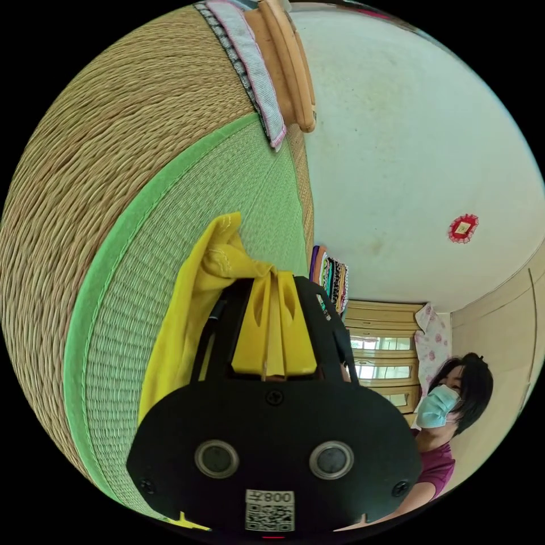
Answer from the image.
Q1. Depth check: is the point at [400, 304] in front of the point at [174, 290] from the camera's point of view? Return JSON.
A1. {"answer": false}

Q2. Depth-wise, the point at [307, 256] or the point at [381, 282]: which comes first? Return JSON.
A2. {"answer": "point at [307, 256]"}

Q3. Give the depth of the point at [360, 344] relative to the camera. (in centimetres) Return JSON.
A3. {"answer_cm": 219.4}

